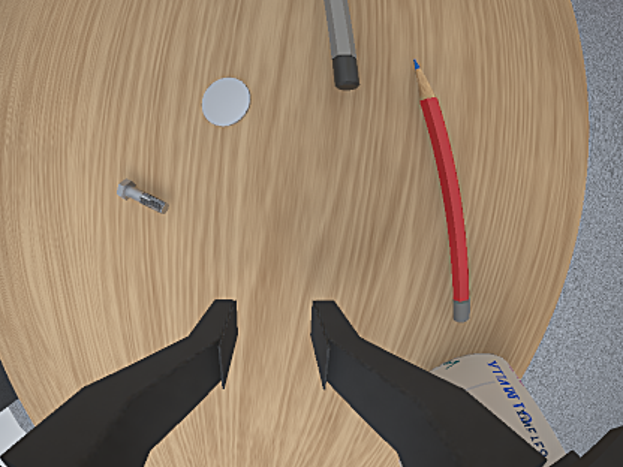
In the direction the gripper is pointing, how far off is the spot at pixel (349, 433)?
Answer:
1.6 cm.
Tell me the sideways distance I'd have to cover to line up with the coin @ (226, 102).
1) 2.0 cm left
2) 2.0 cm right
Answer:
1)
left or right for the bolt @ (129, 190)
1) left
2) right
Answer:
1)
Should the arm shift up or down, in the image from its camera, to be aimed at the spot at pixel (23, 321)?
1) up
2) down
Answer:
2)
